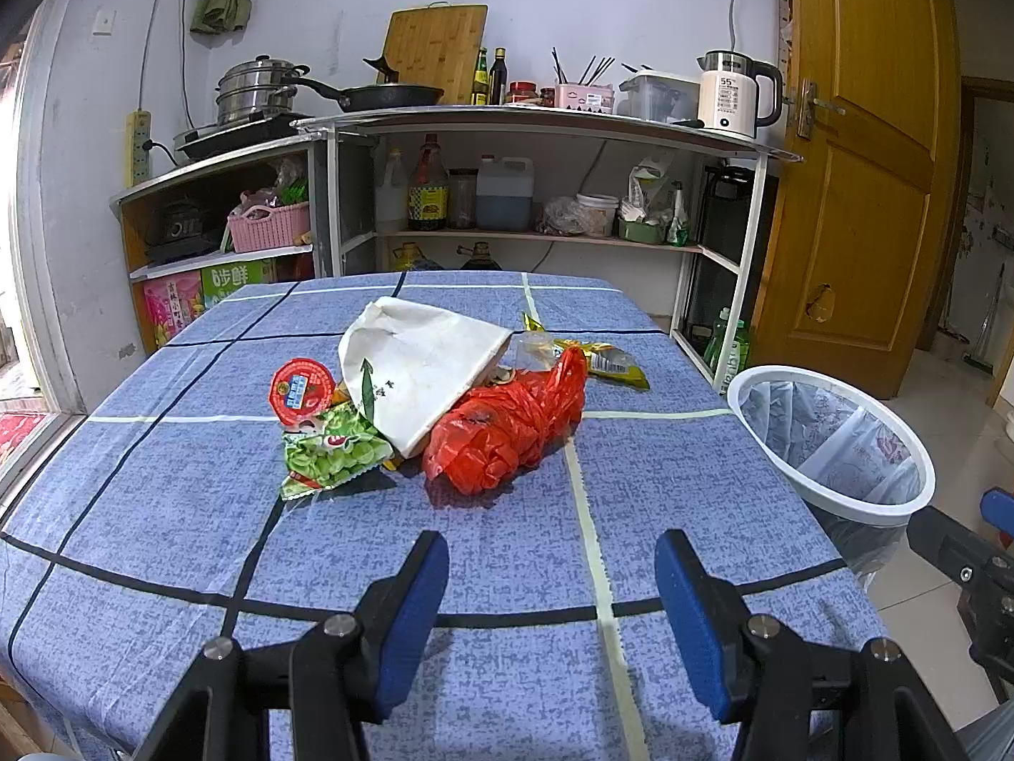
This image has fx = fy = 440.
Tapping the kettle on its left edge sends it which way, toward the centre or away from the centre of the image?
away from the centre
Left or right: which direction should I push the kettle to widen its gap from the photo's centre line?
right
